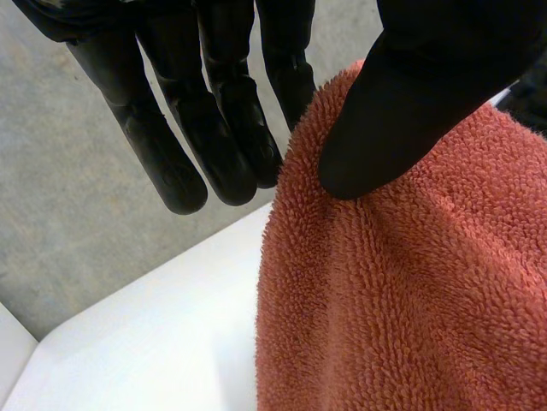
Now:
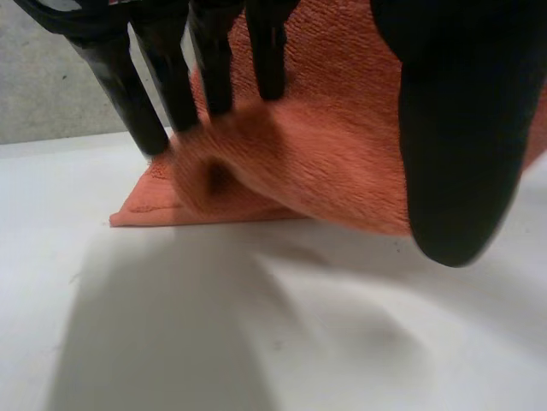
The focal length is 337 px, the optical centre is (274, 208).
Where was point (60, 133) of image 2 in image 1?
[185, 245]
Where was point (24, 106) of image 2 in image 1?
[155, 236]
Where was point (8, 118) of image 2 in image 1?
[147, 250]
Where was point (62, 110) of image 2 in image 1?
[182, 227]
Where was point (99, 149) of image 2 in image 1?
[230, 254]
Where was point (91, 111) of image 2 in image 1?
[202, 219]
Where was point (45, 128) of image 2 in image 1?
[174, 247]
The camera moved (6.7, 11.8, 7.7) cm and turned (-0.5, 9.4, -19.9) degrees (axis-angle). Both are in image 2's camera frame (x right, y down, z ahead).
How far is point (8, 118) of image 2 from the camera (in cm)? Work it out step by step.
In image 1: (147, 250)
Lens distortion: small
Without the rotation = (147, 250) rotated by (0.5, -9.4, 19.9) degrees = (73, 191)
Parallax in y = 191 − 118 = 73 px
Pixels from centre = 191 − 208 = -17 px
Depth = (focal length × move down − pixels from centre × move ahead) ÷ parallax = (337 × 11.8 − (-17) × 7.7) ÷ 73 = (3976.6 − (-130.9)) ÷ 73 = 4107.5 ÷ 73 = 56.3 cm
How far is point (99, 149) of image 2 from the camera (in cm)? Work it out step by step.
In image 1: (230, 254)
Lens distortion: small
Without the rotation = (230, 254) rotated by (0.5, -9.4, 19.9) degrees = (160, 225)
Parallax in y = 225 − 149 = 76 px
Pixels from centre = 225 − 208 = 17 px
Depth = (focal length × move down − pixels from centre × move ahead) ÷ parallax = (337 × 11.8 − 17 × 7.7) ÷ 76 = (3976.6 − 130.9) ÷ 76 = 3845.7 ÷ 76 = 50.6 cm
